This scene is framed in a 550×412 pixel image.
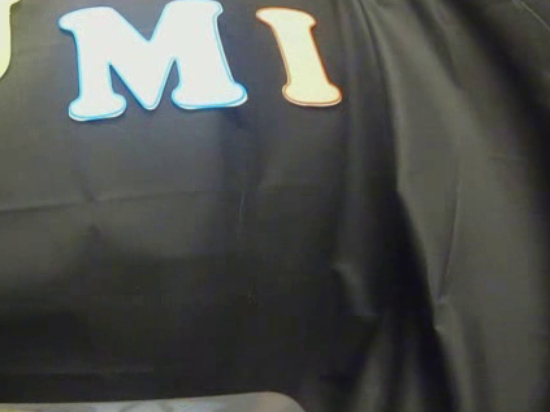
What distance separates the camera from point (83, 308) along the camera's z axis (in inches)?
29.00

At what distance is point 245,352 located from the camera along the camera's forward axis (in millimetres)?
887

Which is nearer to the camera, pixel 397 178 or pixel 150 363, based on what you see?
pixel 150 363

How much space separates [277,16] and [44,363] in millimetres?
1048

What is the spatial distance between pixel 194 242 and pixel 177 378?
0.339 metres

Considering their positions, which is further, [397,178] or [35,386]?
[397,178]

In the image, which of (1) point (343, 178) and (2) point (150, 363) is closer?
(2) point (150, 363)

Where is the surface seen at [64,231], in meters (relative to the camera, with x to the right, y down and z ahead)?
(-0.392, 0.052, 0.725)

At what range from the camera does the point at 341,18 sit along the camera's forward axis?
1066mm

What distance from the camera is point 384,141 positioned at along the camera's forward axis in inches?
39.02

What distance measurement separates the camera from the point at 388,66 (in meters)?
1.007

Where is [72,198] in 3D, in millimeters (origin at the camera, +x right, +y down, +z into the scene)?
(-377, -22, 735)

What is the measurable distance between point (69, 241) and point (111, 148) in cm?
22.1

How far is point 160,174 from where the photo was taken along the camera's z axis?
79.8 centimetres

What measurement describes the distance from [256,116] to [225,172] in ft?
0.520

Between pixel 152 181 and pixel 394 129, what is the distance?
0.573 metres

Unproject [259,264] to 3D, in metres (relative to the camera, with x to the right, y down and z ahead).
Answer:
(-0.031, 0.138, 0.891)

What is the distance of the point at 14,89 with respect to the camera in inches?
27.94

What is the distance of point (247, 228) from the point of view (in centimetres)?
87.7

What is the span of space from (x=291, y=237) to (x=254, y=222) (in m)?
0.097

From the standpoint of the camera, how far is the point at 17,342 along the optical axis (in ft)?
2.244
